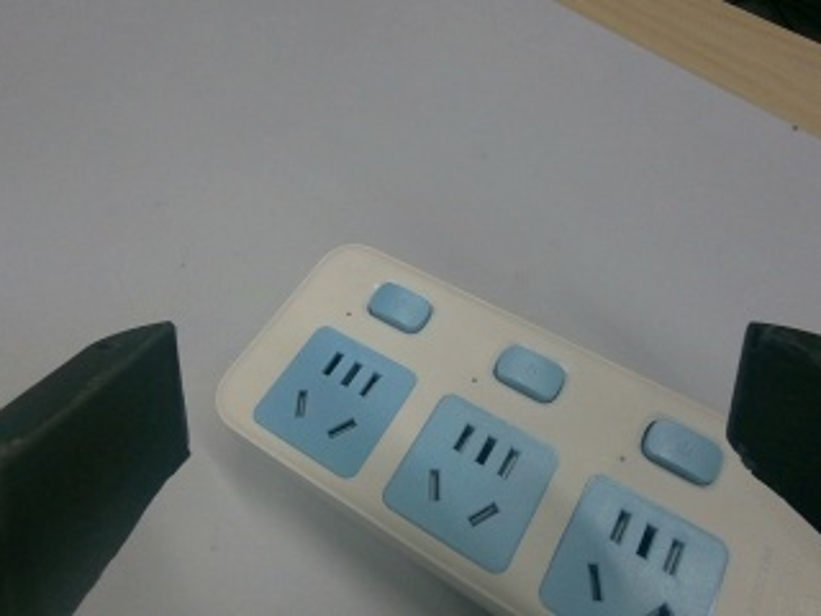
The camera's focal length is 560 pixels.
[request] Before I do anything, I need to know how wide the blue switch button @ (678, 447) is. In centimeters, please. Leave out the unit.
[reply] 1.1
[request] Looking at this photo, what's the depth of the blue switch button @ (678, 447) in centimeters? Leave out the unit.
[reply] 13.8
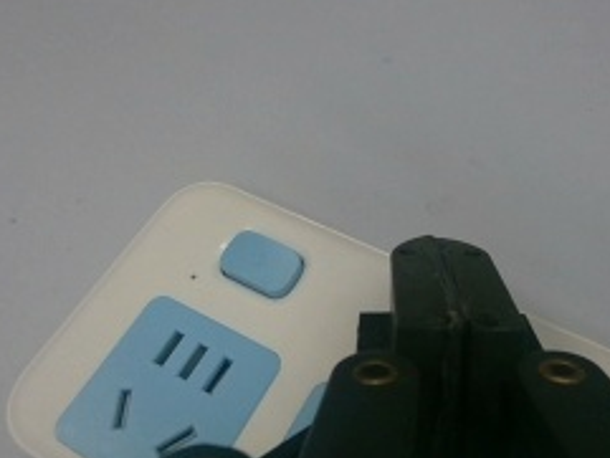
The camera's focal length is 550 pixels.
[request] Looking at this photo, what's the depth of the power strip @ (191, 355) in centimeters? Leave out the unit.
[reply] 11.2
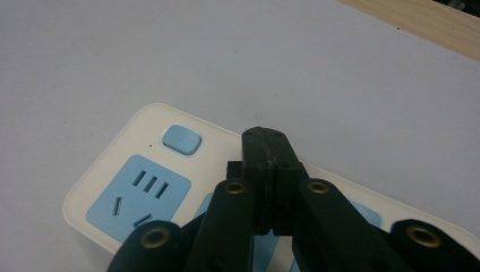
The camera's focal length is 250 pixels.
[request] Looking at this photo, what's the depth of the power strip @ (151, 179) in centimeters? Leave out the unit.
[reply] 11.0
